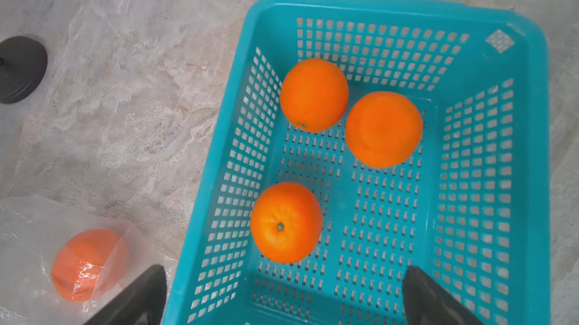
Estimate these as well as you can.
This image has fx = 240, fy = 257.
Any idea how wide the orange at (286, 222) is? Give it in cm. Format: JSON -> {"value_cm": 7.4}
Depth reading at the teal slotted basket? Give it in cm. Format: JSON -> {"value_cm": 24.5}
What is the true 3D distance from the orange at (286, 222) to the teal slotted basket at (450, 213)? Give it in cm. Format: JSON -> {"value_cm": 16.8}
